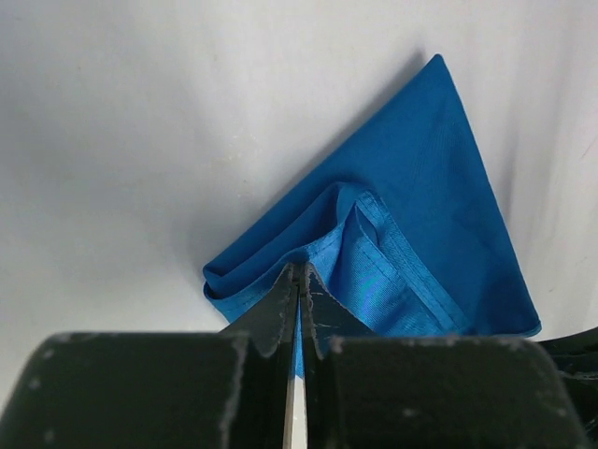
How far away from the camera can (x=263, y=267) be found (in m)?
0.160

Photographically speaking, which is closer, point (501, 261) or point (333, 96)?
point (333, 96)

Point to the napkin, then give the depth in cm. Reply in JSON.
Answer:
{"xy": [420, 206], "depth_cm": 21.1}

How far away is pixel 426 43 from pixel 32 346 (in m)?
0.214

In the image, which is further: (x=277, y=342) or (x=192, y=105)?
(x=192, y=105)

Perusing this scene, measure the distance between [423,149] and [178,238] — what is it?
0.132 m

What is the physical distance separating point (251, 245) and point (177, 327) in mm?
48

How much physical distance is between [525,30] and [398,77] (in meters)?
0.105

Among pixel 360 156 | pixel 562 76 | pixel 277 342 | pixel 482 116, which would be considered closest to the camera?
pixel 277 342

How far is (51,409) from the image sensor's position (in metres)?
0.030

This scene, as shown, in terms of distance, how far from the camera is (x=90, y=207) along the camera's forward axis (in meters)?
0.125

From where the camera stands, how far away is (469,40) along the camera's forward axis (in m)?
0.195

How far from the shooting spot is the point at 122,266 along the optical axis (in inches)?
5.40

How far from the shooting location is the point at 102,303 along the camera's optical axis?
0.137m

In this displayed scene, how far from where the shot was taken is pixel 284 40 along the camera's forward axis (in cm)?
14.3

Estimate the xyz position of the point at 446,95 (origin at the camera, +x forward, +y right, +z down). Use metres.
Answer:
(0.185, 0.073, -0.067)

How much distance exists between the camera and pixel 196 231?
148 mm

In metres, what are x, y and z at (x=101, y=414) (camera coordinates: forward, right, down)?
(0.030, -0.017, 0.016)
